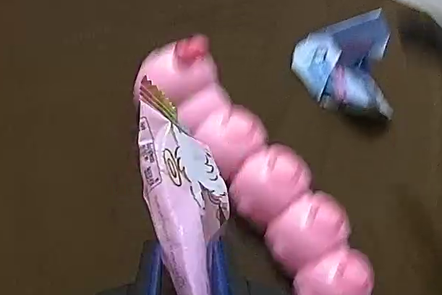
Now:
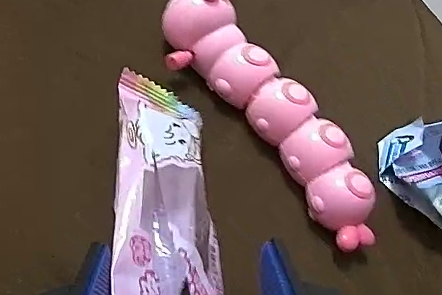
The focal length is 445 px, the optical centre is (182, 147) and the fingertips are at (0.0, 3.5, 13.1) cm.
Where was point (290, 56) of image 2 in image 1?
[285, 114]
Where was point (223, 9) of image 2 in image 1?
[202, 68]
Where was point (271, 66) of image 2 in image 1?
[256, 136]
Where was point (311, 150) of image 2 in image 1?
[301, 234]
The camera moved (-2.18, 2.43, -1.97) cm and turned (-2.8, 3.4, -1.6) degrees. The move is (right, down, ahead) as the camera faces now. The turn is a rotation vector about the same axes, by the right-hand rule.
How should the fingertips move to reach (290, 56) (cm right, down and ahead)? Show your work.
In image 1: (285, 114)
Lens distortion: too large to triangulate
Depth ≈ 26.4 cm
Right of the camera ≈ 6.6 cm
Down from the camera ≈ -5.6 cm
Offset = (right, down, depth) - fingertips = (6.6, -5.6, 26.4) - (0.0, 3.5, 13.1) = (6.6, -9.1, 13.3) cm
If I closed now, would that point be between the fingertips? no
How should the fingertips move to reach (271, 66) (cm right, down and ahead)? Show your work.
In image 1: (256, 136)
Lens distortion: small
Corrected for the turn = (256, 136) rotated by (2.8, -3.4, 1.6) degrees = (230, 116)
Disparity in y = 116 - 66 = 50 px
Pixels from centre = 116 - 147 = -31 px
Depth = (focal length * move down - pixels from centre * move ahead) / disparity = (445 * 2.43 - (-31) * (-1.97)) / 50 = (1081.35 - 61.07) / 50 = 1020.28 / 50 = 20.4 cm
Right of the camera = (x - centre x) * depth / focal length = (271 - 182) * 20.4 / 445 = 4.1 cm
Down from the camera = (y - centre y) * depth / focal length = (66 - 147) * 20.4 / 445 = -3.7 cm
Offset = (right, down, depth) - fingertips = (4.1, -3.7, 20.4) - (0.0, 3.5, 13.1) = (4.1, -7.2, 7.3) cm
If I closed now, would that point be between the fingertips? no
